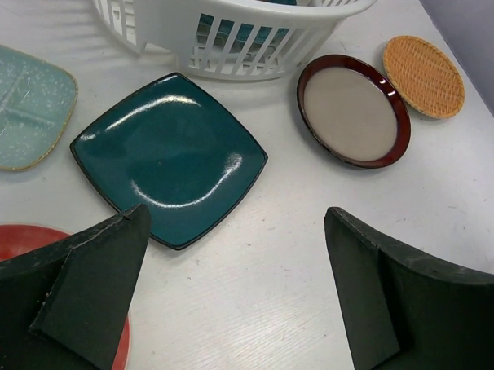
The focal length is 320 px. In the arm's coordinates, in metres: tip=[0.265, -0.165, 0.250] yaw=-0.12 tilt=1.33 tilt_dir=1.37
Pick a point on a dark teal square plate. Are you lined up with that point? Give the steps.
Dark teal square plate: pixel (169, 151)
Spot straight below the gripper: (175, 275)
Gap right in the picture ≈ -0.023 m
Gap up in the picture ≈ 0.138 m
Picture right, in the arm's axes = (cos(yaw), sin(yaw)) = (cos(-0.12), sin(-0.12)) = (0.993, -0.120)
Picture up, in the arm's axes = (-sin(yaw), cos(yaw)) = (0.120, 0.993)
Move = gap right × picture right + gap up × picture up = -0.023 × (0.993, -0.120) + 0.138 × (0.120, 0.993) = (-0.006, 0.140) m
Goal = tip + move = (0.265, -0.165) + (-0.006, 0.140) = (0.259, -0.025) m
Distance to move = √((-0.006)² + 0.140²) = 0.140 m
Lined up (within 0.02 m)? 0.140 ≥ 0.02, so no
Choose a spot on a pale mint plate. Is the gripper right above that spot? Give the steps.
Pale mint plate: pixel (35, 93)
Spot straight below the gripper: (175, 275)
Gap right in the picture ≈ -0.179 m
Gap up in the picture ≈ 0.189 m
Picture right, in the arm's axes = (cos(yaw), sin(yaw)) = (cos(-0.12), sin(-0.12)) = (0.993, -0.120)
Picture up, in the arm's axes = (-sin(yaw), cos(yaw)) = (0.120, 0.993)
Move = gap right × picture right + gap up × picture up = -0.179 × (0.993, -0.120) + 0.189 × (0.120, 0.993) = (-0.155, 0.209) m
Goal = tip + move = (0.265, -0.165) + (-0.155, 0.209) = (0.110, 0.044) m
Distance to move = √((-0.155)² + 0.209²) = 0.260 m
Lined up (within 0.02 m)? 0.260 ≥ 0.02, so no
